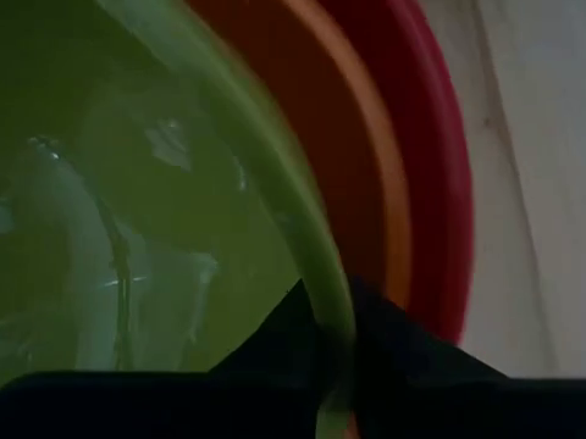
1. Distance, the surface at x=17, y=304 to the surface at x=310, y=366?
Approx. 5.7 in.
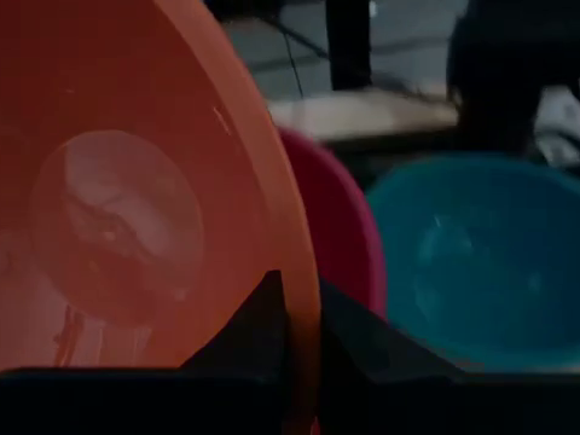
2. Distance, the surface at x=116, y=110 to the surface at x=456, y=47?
Approx. 9.0 in.
